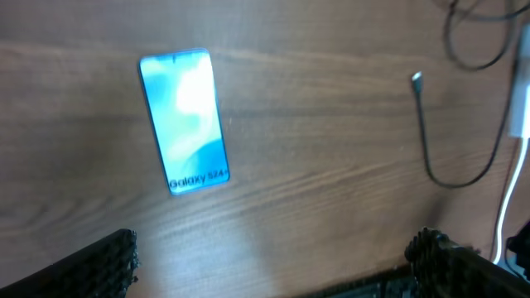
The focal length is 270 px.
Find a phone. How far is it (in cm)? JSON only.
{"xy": [177, 73], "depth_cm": 29.5}
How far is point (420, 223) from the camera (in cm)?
49.0
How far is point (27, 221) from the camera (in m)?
0.282
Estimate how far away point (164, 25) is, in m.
0.286
